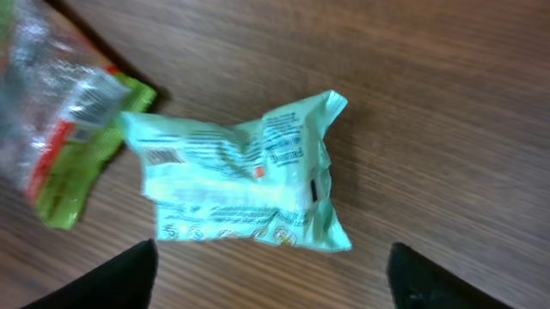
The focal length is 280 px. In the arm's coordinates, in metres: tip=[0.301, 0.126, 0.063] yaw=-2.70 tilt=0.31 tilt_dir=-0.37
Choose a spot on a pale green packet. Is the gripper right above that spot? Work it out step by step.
Pale green packet: at (237, 177)
Where the gripper would land: (287, 217)
Offset right in the picture ≈ -0.024 m
Offset up in the picture ≈ 0.017 m
Picture right, in the arm's axes = (cos(yaw), sin(yaw)) = (cos(-2.70), sin(-2.70)) = (-0.904, -0.427)
Picture up, in the arm's axes = (-sin(yaw), cos(yaw)) = (0.427, -0.904)
Move = offset right × picture right + offset up × picture up = -0.024 × (-0.904, -0.427) + 0.017 × (0.427, -0.904) = (0.029, -0.005) m
New position = tip + move = (0.301, 0.126) + (0.029, -0.005) = (0.330, 0.121) m
Length of the move = √(0.029² + (-0.005)²) = 0.029 m
Lined up (within 0.02 m)? 0.029 ≥ 0.02, so no
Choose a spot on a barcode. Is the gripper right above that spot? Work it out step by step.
Barcode: at (165, 155)
Where the gripper would land: (287, 217)
Offset right in the picture ≈ -0.061 m
Offset up in the picture ≈ 0.025 m
Picture right, in the arm's axes = (cos(yaw), sin(yaw)) = (cos(-2.70), sin(-2.70)) = (-0.904, -0.427)
Picture up, in the arm's axes = (-sin(yaw), cos(yaw)) = (0.427, -0.904)
Move = offset right × picture right + offset up × picture up = -0.061 × (-0.904, -0.427) + 0.025 × (0.427, -0.904) = (0.066, 0.003) m
New position = tip + move = (0.301, 0.126) + (0.066, 0.003) = (0.367, 0.129) m
Length of the move = √(0.066² + 0.003²) = 0.066 m
Lined up (within 0.02 m)? 0.066 ≥ 0.02, so no
